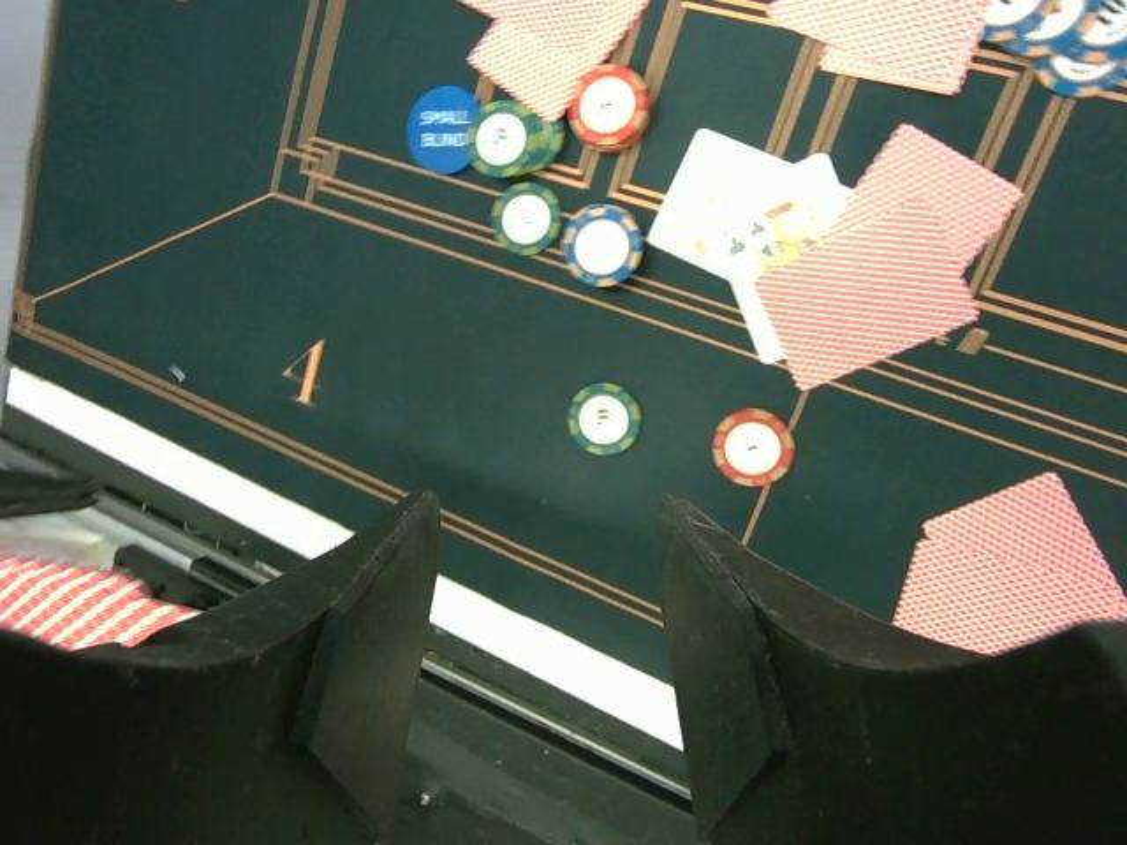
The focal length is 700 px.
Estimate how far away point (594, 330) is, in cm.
38.4
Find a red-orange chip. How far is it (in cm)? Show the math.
Location: (752, 440)
Opposite edges: (714, 447), (795, 447)
Apparent size = 795 − 714 = 81 px
Actual size ≈ 4.0 cm
Distance from the camera = focal length × actual size ÷ apparent size = 700 × 4.0 ÷ 81 = 34.6 cm
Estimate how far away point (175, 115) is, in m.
0.456
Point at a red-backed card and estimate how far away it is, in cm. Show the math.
Location: (877, 289)
Opposite edges: (839, 236), (891, 354)
Apparent size = √((891 − 839)² + (354 − 236)²) = 129 px
Actual size ≈ 6.3 cm
Distance from the camera = focal length × actual size ÷ apparent size = 700 × 6.3 ÷ 129 = 34.2 cm
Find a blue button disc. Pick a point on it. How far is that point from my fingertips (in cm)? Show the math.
Where the fingertips would meet: pixel (545, 507), depth ≈ 14.9 cm
Blue button disc: pixel (444, 113), depth ≈ 39.1 cm
Forward = object depth − fingertip depth = 39.1 − 14.9 = 24.2 cm
Right of the fingertips ≈ -6.2 cm
Down from the fingertips ≈ -19.2 cm
Straight-line distance = √(forward² + right² + down²) = √(24.2² + (-6.2)² + (-19.2)²) = 31.5 cm
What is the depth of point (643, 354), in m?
0.376
